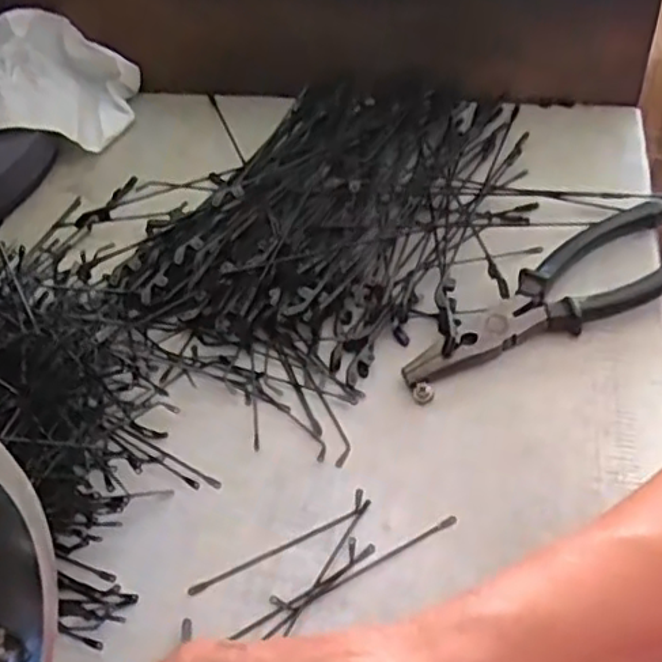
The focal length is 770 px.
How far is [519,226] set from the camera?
462mm

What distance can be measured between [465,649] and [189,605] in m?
0.14

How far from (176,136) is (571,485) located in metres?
0.37

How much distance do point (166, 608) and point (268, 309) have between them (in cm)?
15.8

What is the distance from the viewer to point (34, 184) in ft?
1.70

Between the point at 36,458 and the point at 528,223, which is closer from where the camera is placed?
the point at 36,458

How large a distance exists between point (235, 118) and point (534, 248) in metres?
0.24

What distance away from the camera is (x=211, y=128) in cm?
54.9

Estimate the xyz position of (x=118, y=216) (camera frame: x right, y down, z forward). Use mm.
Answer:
(-135, -73, 487)

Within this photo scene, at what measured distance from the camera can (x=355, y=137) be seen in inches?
19.26

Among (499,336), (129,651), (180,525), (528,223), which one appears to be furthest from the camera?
(528,223)

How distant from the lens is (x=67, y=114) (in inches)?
21.09

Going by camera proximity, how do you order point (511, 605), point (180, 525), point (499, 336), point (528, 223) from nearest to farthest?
1. point (511, 605)
2. point (180, 525)
3. point (499, 336)
4. point (528, 223)

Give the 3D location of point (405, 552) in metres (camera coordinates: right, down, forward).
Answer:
(0.032, 0.095, 0.339)

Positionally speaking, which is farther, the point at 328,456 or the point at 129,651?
the point at 328,456

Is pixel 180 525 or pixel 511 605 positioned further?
pixel 180 525

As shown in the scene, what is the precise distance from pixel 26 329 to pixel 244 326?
0.362 feet

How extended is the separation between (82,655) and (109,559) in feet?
0.13

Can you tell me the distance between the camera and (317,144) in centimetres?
48.4

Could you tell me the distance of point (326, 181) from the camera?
1.527 feet

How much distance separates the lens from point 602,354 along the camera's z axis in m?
0.40

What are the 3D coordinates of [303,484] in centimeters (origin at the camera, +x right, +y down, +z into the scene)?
(-1.3, 7.1, 36.1)

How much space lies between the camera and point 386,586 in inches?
13.03
